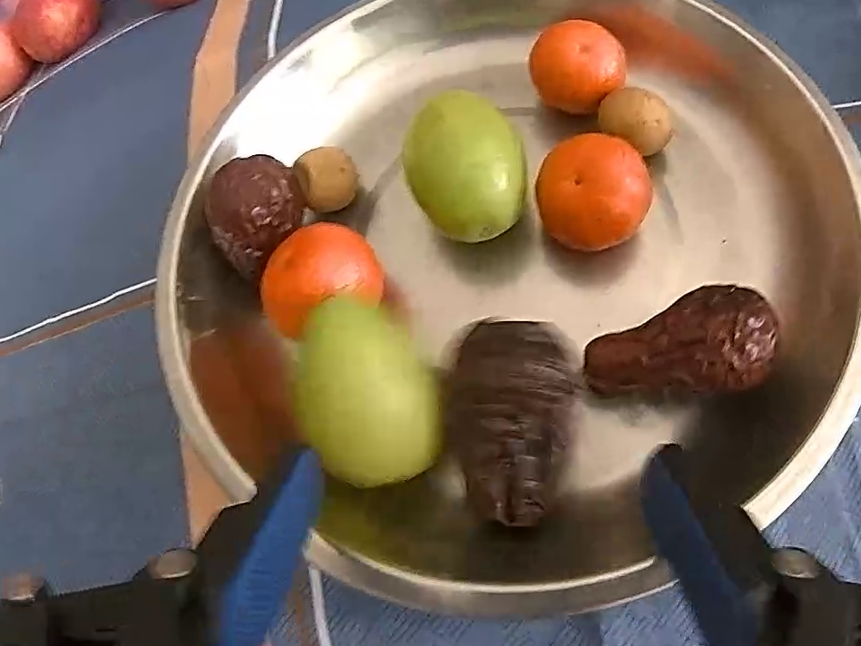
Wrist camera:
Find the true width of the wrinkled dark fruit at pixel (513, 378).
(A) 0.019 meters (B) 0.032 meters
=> B
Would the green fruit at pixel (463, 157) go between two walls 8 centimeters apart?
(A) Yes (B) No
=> A
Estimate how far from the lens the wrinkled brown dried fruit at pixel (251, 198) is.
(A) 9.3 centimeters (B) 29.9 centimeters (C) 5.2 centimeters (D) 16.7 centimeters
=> D
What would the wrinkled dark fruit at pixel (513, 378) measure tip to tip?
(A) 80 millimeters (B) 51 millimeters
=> B
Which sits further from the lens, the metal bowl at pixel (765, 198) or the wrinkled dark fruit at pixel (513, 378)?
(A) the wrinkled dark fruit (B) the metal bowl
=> B
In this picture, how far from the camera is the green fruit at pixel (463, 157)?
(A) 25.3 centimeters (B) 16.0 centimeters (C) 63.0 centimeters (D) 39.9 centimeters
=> B
